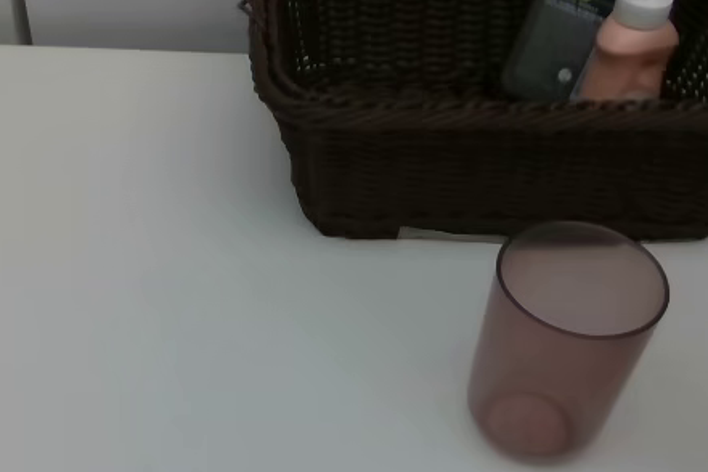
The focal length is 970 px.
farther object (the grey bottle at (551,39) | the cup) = grey bottle
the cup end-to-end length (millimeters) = 107
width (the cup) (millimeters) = 64
